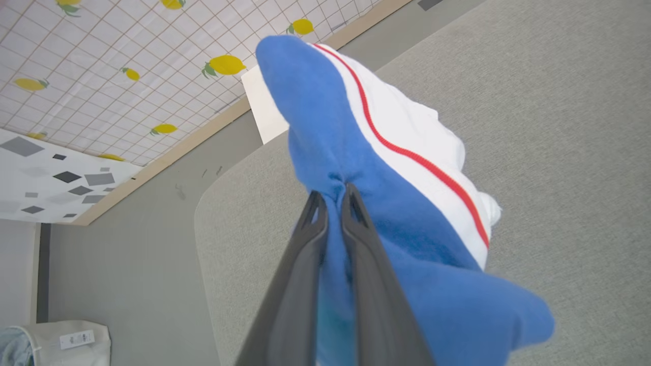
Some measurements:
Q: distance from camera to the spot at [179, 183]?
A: From where the picture was taken, the spot at [179, 183] is about 102.0 cm away.
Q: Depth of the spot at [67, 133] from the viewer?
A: The camera is separated from the spot at [67, 133] by 73.4 cm.
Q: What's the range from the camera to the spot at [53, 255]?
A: The camera is separated from the spot at [53, 255] by 129.2 cm.
